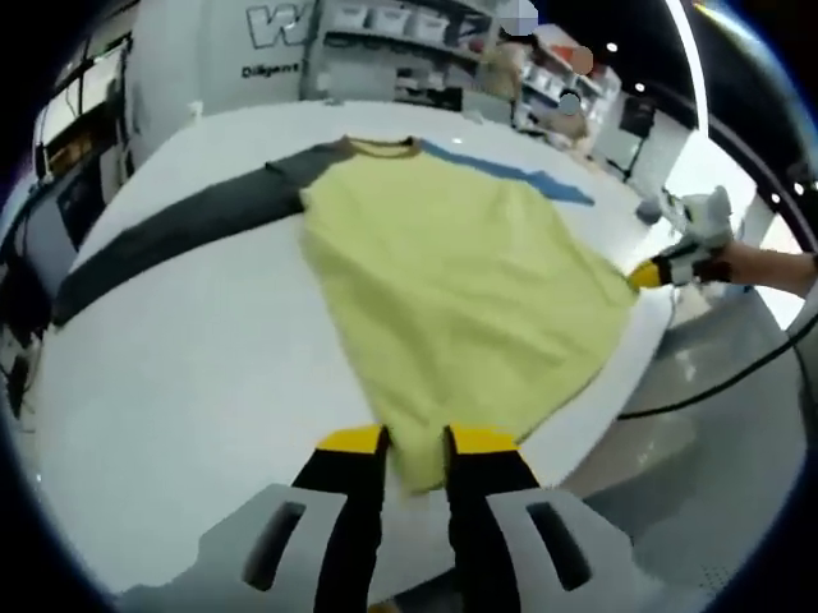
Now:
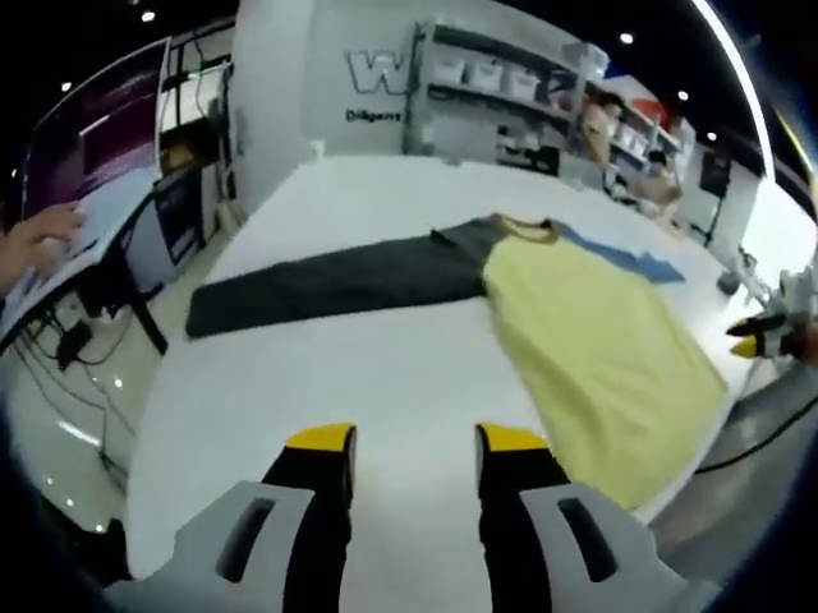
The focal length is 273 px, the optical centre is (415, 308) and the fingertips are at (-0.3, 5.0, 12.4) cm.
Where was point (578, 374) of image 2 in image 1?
[404, 280]
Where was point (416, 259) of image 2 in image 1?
[232, 191]
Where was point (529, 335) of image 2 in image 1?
[338, 242]
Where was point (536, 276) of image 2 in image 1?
[372, 187]
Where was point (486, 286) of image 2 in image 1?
[302, 202]
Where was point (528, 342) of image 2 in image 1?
[336, 254]
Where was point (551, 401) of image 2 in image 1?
[353, 309]
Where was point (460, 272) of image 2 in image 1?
[280, 194]
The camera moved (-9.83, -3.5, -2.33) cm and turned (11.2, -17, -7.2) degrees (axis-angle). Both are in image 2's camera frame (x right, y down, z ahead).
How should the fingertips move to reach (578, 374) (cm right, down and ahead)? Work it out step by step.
In image 1: (404, 280)
Lens distortion: too large to triangulate
Depth ~ 20.3 cm
Right of the camera ~ 14.2 cm
Down from the camera ~ 5.8 cm
Offset = (right, down, depth) - fingertips = (14.2, 5.8, 20.3) - (-0.3, 5.0, 12.4) = (14.5, 0.8, 7.9) cm
If I closed now, would that point be between the fingertips? no
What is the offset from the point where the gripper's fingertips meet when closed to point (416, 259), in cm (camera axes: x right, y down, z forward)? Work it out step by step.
In image 1: (232, 191)
Lens distortion: too large to triangulate
Depth ~ 32.1 cm
Right of the camera = (x - centre x) * depth / focal length = (416 - 415) * 32.1 / 273 = 0.1 cm
Down from the camera = (y - centre y) * depth / focal length = (259 - 308) * 32.1 / 273 = -5.8 cm
Offset = (right, down, depth) - fingertips = (0.1, -5.8, 32.1) - (-0.3, 5.0, 12.4) = (0.4, -10.8, 19.7) cm
If I closed now, would that point be between the fingertips? no
